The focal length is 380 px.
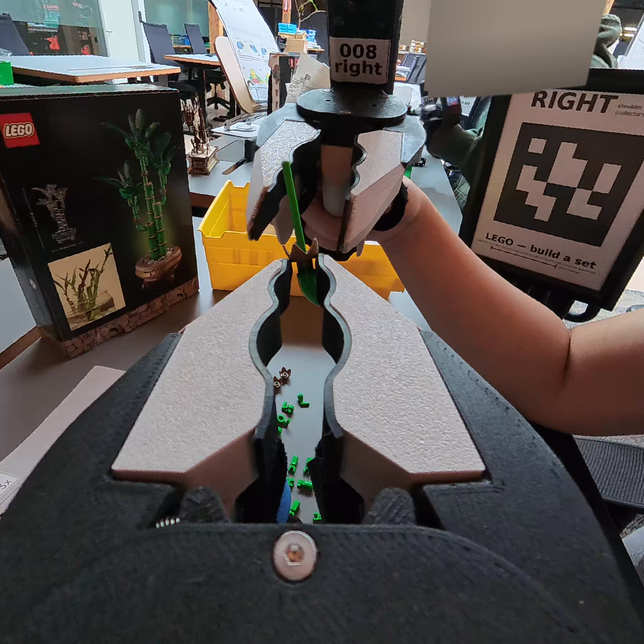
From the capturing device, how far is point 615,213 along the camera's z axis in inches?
20.49

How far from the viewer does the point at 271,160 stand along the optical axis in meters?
0.185

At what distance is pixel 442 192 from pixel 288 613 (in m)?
1.060

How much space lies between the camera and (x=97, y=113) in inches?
12.84

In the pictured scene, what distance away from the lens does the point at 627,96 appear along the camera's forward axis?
17.70 inches

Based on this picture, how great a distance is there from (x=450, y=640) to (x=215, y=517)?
1.35 inches

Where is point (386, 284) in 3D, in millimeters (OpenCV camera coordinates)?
(92, -59, 542)

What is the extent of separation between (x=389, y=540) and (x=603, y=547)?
3.2cm

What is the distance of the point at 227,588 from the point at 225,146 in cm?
127.1

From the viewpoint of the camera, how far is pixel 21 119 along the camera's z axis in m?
0.282

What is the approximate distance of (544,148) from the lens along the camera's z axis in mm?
527

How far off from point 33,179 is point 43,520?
1.180ft

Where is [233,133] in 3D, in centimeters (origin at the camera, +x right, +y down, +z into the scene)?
(-31.4, -66.8, 125.0)

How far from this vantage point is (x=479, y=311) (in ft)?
1.134

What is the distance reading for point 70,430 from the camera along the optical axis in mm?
71

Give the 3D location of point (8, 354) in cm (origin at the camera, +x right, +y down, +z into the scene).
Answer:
(-35.4, 3.4, 41.0)

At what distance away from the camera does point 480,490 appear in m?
0.065

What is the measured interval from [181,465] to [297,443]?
31.6 cm
